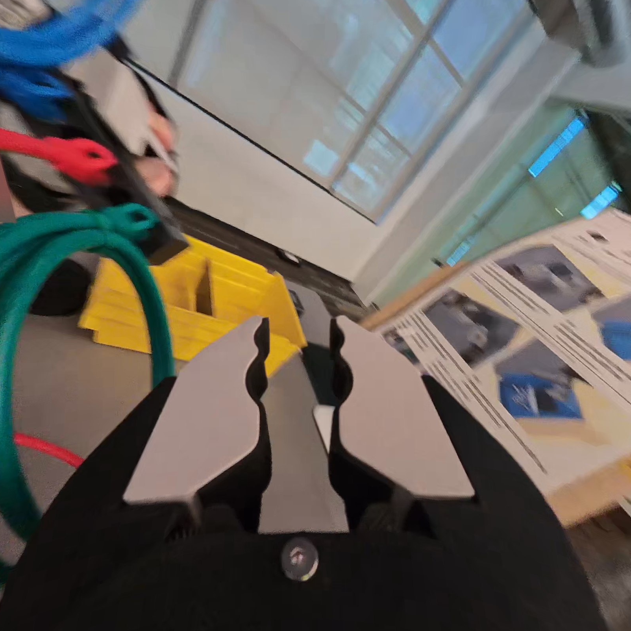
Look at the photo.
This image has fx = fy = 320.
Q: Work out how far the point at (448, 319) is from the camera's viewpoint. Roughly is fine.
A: Roughly 46 cm
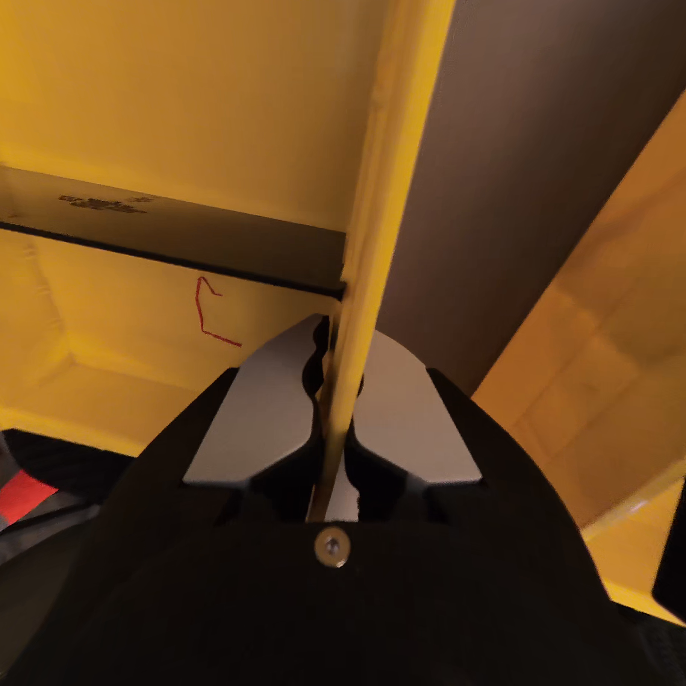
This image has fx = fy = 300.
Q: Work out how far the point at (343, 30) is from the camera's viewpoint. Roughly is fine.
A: Roughly 11 cm
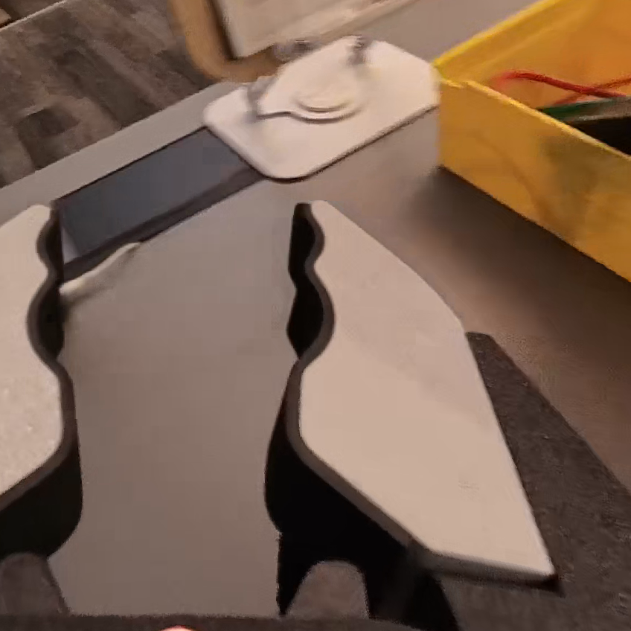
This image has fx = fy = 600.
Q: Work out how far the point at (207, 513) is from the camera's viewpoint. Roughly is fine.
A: Roughly 38 cm
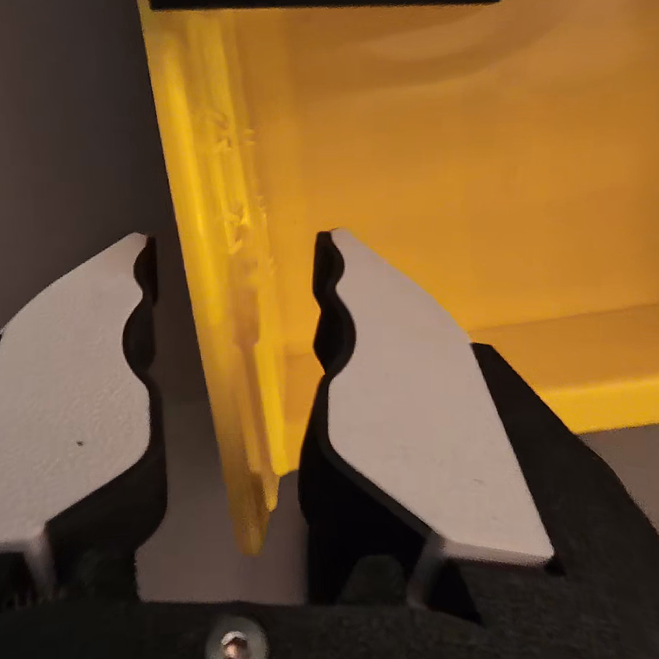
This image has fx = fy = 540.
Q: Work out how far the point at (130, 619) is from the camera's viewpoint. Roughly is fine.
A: Roughly 5 cm
